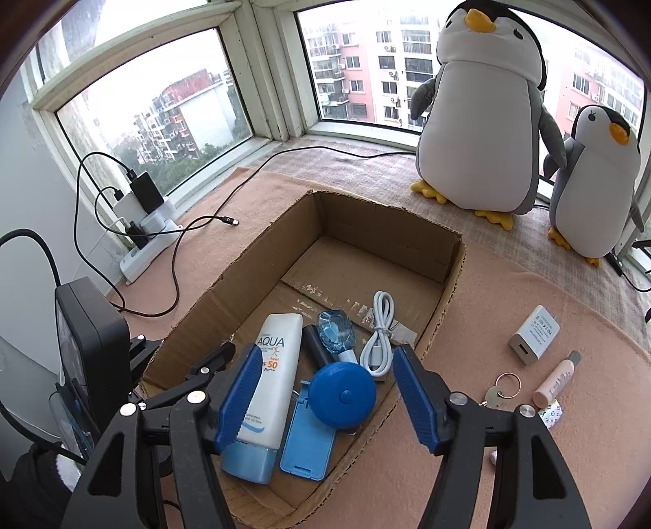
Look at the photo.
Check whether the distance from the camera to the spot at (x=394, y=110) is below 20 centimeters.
no
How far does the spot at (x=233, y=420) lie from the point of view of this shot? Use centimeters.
Close to 7.2 centimeters.
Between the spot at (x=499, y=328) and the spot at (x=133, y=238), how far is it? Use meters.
Roughly 0.499 meters in a straight line.
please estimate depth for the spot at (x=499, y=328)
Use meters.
The depth is 0.195 meters.
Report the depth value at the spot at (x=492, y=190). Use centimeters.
24.3 centimeters from the camera.
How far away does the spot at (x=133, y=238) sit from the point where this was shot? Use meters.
Somewhere near 0.310 meters.
